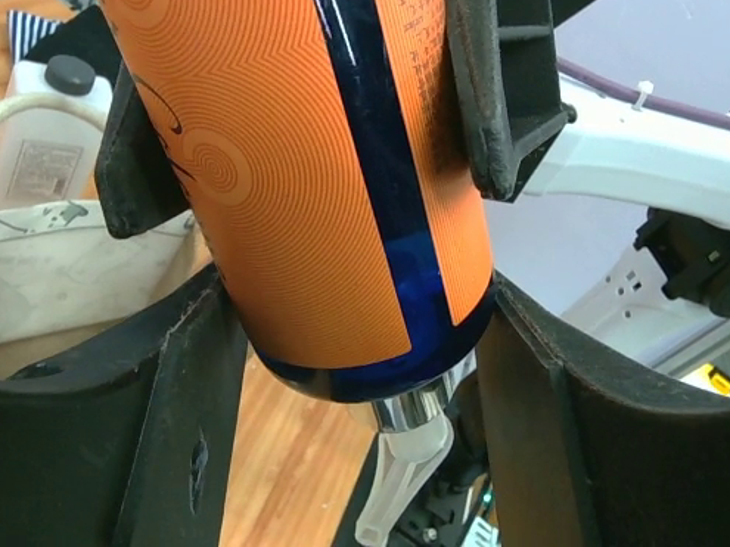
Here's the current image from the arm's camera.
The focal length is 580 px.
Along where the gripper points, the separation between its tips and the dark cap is 11.0 inches.
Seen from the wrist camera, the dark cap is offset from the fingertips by 9.5 inches left.
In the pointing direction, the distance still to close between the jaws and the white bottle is 9.9 inches.
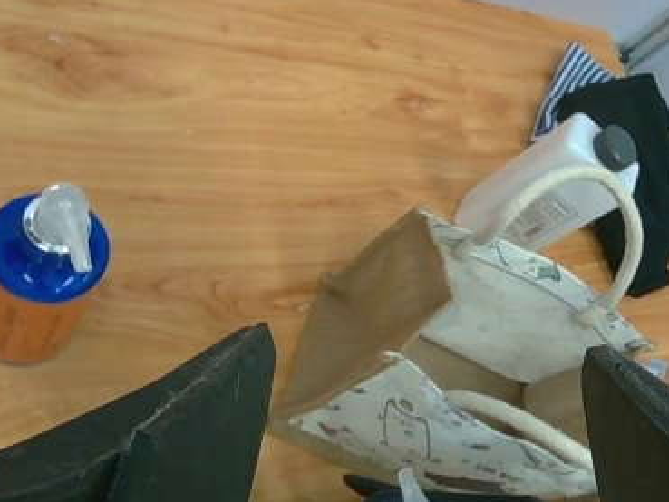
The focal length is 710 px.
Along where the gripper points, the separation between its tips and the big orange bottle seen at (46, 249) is 4.7 inches.
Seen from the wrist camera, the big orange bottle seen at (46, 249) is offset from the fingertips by 6.8 inches left.
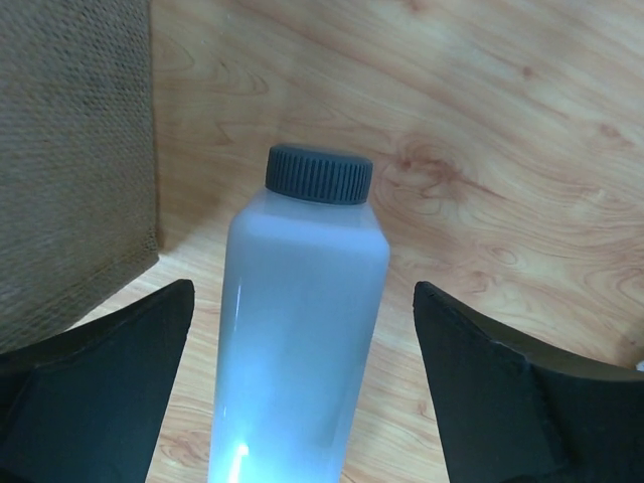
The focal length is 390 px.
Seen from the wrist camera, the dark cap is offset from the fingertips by 0.3 inches right.
